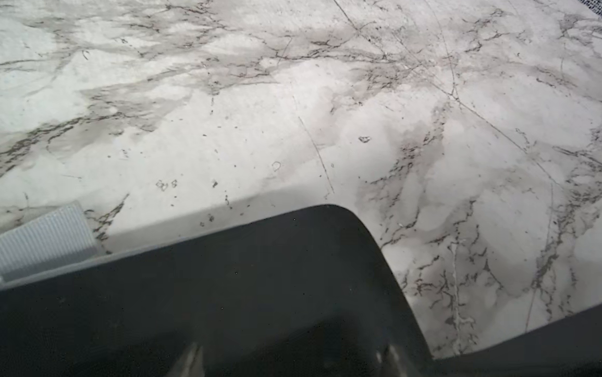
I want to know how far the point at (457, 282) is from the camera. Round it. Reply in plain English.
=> Close to 17 cm.
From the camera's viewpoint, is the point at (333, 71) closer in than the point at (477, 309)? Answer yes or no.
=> no
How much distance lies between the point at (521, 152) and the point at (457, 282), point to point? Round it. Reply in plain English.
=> Around 12 cm, point to point.
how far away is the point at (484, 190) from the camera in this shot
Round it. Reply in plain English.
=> Depth: 21 cm.
